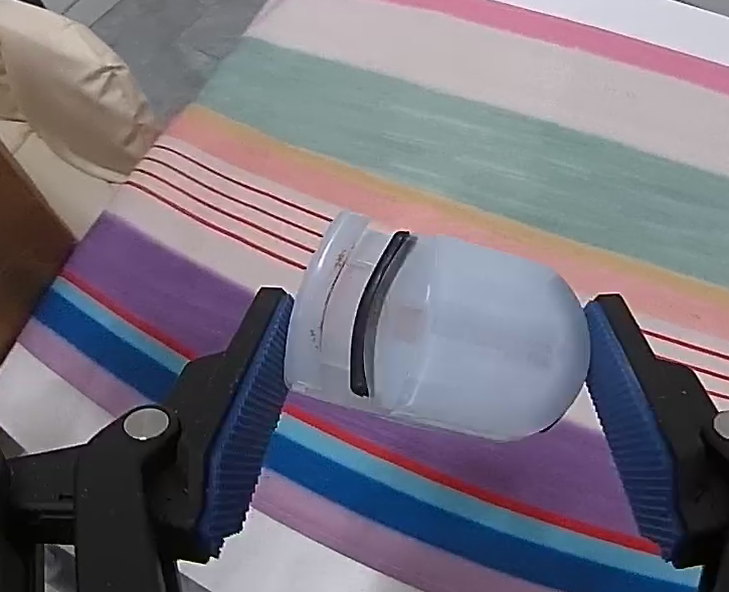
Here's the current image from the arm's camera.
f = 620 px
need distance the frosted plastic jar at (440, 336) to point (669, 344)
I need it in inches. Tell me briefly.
I get 10.5 inches.
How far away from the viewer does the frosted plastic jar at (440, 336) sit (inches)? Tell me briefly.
It's roughly 4.3 inches from the lens.
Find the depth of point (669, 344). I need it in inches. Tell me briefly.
12.7 inches from the camera.
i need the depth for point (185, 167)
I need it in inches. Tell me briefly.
16.4 inches, roughly.
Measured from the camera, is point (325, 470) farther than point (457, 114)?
No.
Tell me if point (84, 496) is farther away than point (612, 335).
No.
